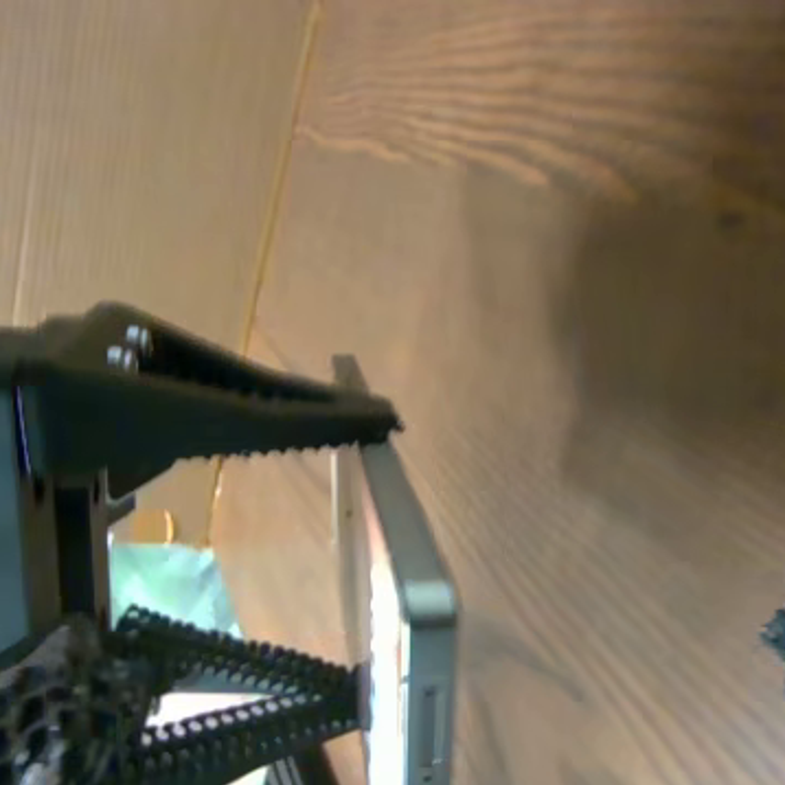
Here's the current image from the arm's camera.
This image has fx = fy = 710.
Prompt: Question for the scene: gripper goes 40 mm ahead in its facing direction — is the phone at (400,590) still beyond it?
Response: no

